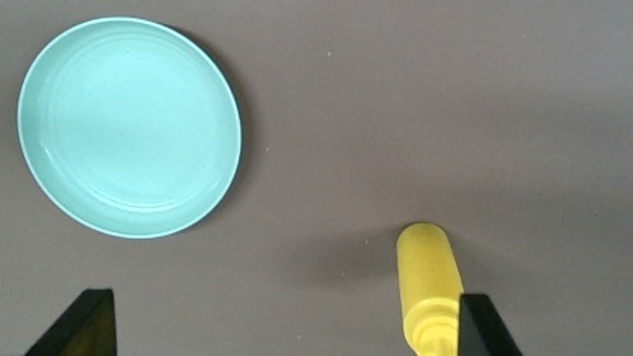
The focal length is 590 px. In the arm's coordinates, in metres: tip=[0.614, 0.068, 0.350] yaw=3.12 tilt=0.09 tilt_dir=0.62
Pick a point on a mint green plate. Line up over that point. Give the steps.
Mint green plate: at (130, 128)
Spot straight below the gripper: (343, 92)
Offset right in the picture ≈ -0.191 m
Offset up in the picture ≈ -0.032 m
Picture right, in the arm's axes = (cos(yaw), sin(yaw)) = (cos(3.12), sin(3.12)) = (-1.000, 0.022)
Picture up, in the arm's axes = (-sin(yaw), cos(yaw)) = (-0.022, -1.000)
Move = offset right × picture right + offset up × picture up = -0.191 × (-1.000, 0.022) + (-0.032) × (-0.022, -1.000) = (0.192, 0.028) m
Target = tip + move = (0.614, 0.068) + (0.192, 0.028) = (0.806, 0.096) m
Distance to move = √(0.192² + 0.028²) = 0.194 m
Lined up before moving (within 0.02 m)? 0.194 ≥ 0.02, so no
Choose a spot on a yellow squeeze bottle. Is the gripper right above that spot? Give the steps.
Yellow squeeze bottle: at (428, 272)
Spot straight below the gripper: (343, 92)
Offset right in the picture ≈ 0.063 m
Offset up in the picture ≈ -0.111 m
Picture right, in the arm's axes = (cos(yaw), sin(yaw)) = (cos(3.12), sin(3.12)) = (-1.000, 0.022)
Picture up, in the arm's axes = (-sin(yaw), cos(yaw)) = (-0.022, -1.000)
Move = offset right × picture right + offset up × picture up = 0.063 × (-1.000, 0.022) + (-0.111) × (-0.022, -1.000) = (-0.061, 0.112) m
Target = tip + move = (0.614, 0.068) + (-0.061, 0.112) = (0.553, 0.180) m
Distance to move = √((-0.061)² + 0.112²) = 0.128 m
Lined up (within 0.02 m)? 0.128 ≥ 0.02, so no
